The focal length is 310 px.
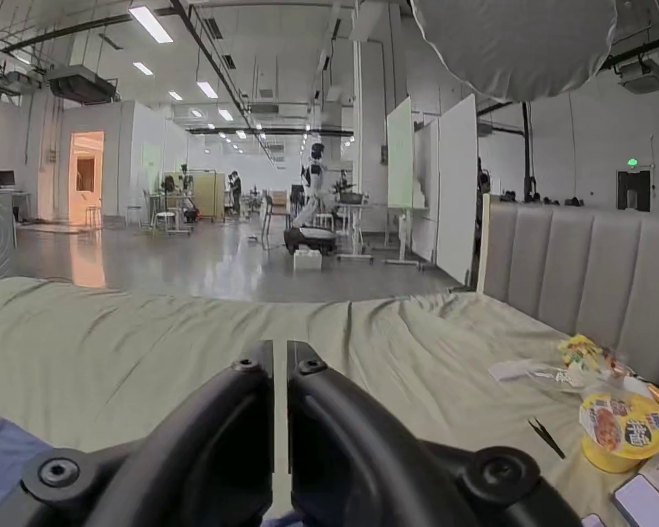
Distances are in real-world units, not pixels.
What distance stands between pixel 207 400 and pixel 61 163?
8.475m

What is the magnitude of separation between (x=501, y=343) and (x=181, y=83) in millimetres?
8430

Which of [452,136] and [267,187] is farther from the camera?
[267,187]

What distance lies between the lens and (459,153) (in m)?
2.807

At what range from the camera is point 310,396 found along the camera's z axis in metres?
0.081

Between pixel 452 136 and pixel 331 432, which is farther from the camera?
pixel 452 136

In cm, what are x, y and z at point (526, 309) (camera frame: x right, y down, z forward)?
(64.2, 17.2, 90.2)

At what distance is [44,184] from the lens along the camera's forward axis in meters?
4.932

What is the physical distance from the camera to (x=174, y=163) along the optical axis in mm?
6737

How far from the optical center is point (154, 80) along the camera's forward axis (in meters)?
6.130

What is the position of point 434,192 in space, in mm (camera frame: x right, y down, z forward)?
(1275, -812, 3574)

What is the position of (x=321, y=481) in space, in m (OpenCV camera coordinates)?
(0.000, 0.062, 0.076)

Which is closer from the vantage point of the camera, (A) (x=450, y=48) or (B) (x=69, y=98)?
(A) (x=450, y=48)

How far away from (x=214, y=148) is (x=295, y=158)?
2024 mm

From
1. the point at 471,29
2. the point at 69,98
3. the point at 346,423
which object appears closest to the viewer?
the point at 346,423

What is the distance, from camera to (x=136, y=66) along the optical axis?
5.662m

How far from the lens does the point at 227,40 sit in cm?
588.5

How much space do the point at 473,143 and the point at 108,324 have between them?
2.843m

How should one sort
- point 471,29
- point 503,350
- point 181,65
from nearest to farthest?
1. point 503,350
2. point 471,29
3. point 181,65

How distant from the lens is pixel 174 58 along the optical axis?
5.695m

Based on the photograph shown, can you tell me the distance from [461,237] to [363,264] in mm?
1343

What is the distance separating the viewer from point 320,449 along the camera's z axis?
76mm

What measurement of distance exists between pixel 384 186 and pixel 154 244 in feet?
14.018
